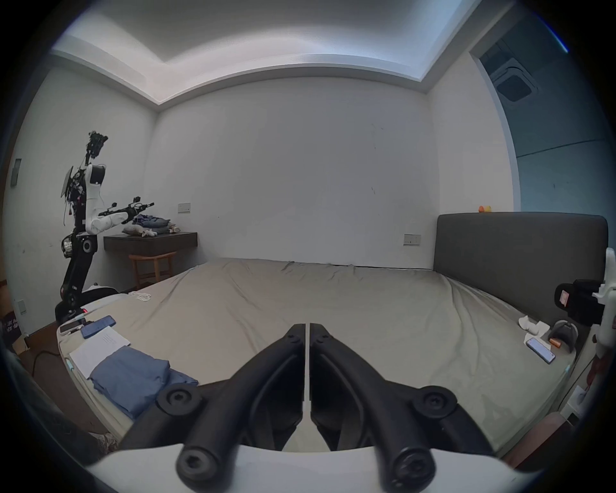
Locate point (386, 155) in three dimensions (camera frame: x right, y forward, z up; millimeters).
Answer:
(679, 1372, 801)

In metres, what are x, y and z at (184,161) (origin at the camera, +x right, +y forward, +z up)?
(-1.290, 1.484, 0.898)

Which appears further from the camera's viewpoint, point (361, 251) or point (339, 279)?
point (361, 251)

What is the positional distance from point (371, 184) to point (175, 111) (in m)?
2.422

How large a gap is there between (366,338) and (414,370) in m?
0.193

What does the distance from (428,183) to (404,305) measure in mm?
1246

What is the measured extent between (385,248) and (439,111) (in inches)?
58.86

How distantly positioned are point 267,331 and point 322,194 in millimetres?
1179

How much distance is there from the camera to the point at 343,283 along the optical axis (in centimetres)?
104.5

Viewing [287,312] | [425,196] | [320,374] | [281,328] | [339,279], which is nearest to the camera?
[320,374]

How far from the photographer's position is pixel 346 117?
1349 mm

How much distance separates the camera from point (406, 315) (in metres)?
0.643

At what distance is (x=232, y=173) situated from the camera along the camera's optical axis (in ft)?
4.842

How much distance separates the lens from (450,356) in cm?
35.9

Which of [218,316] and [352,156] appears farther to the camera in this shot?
[352,156]

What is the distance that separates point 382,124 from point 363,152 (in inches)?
14.97

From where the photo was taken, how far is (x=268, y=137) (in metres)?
1.414

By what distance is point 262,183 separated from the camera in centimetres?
147.2

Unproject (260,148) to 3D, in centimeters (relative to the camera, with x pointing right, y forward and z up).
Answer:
(-42.8, 143.2, 87.7)

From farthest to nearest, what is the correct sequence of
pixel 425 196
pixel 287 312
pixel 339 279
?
1. pixel 425 196
2. pixel 339 279
3. pixel 287 312

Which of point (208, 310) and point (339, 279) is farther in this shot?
point (339, 279)

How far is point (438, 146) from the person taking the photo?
128.3 cm

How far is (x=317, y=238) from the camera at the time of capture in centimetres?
150.5
